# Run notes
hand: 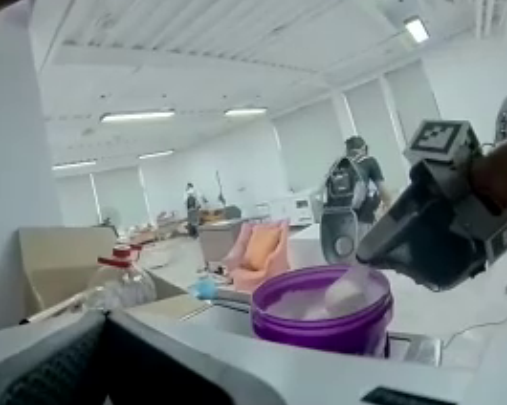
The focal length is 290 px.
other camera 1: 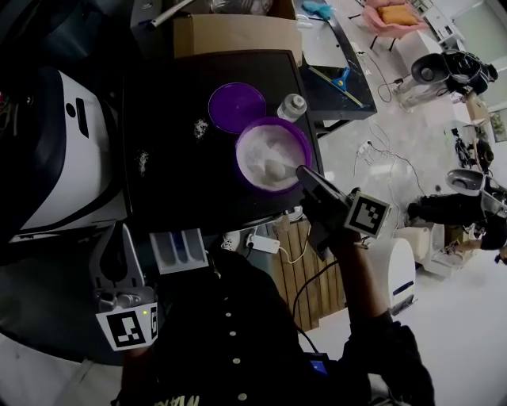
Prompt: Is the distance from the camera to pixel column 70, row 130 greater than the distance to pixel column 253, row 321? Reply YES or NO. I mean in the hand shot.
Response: YES

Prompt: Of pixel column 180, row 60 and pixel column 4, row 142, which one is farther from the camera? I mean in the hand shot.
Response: Pixel column 180, row 60

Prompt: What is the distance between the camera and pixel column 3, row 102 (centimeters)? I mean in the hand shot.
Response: 101.4 cm

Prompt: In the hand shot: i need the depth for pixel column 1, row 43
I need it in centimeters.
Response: 98.7 cm

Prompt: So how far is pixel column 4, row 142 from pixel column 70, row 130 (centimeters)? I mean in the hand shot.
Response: 255.4 cm

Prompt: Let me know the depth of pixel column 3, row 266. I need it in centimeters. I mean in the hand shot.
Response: 99.8 cm

